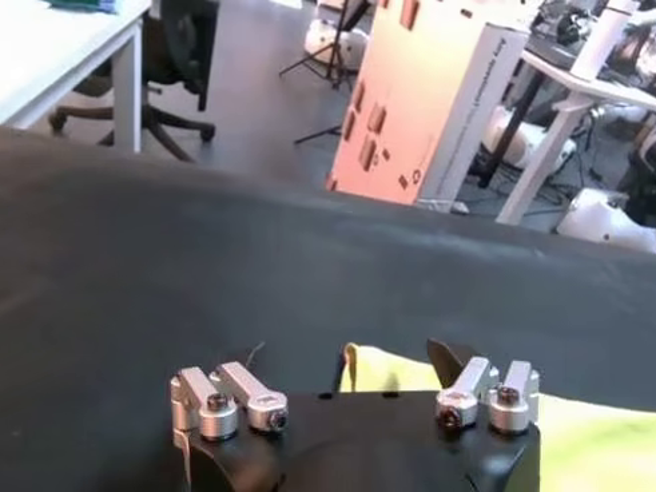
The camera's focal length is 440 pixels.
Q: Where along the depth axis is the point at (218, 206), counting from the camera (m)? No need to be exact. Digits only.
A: 0.32
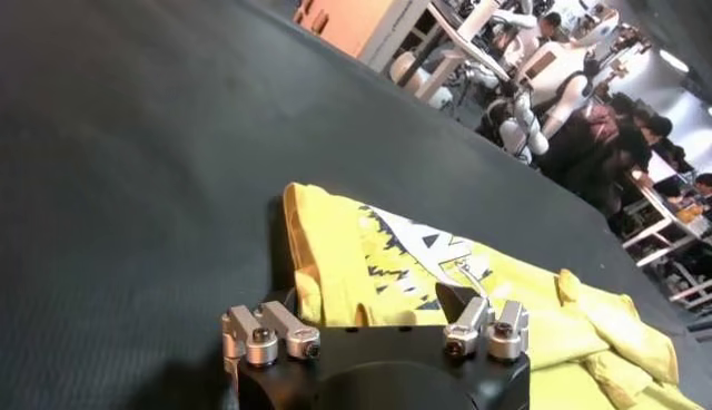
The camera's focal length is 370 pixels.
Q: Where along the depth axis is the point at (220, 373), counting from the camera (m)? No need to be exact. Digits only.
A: 0.17
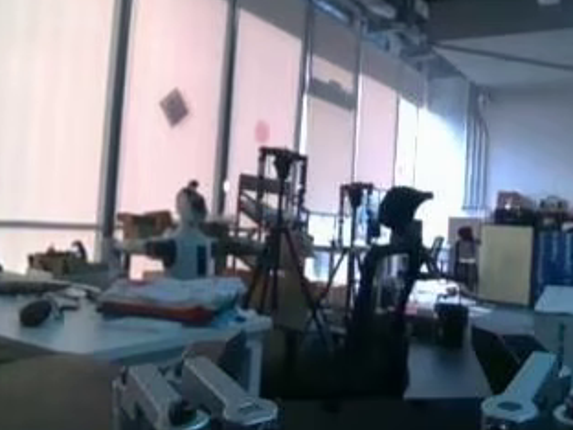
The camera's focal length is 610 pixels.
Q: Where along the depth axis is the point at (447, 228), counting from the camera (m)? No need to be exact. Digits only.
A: 7.50
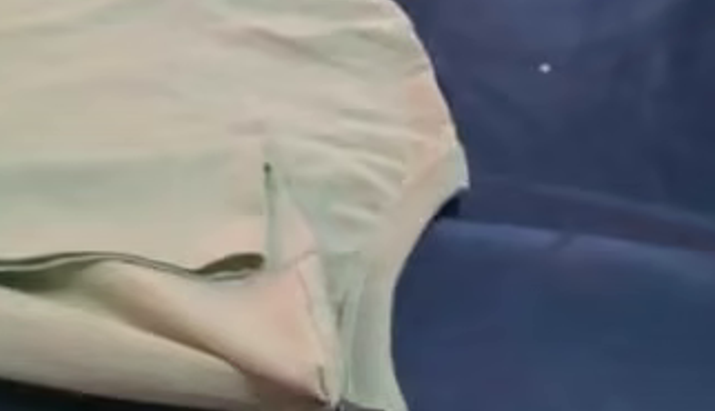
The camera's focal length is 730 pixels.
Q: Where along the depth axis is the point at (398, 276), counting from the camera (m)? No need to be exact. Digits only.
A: 0.31
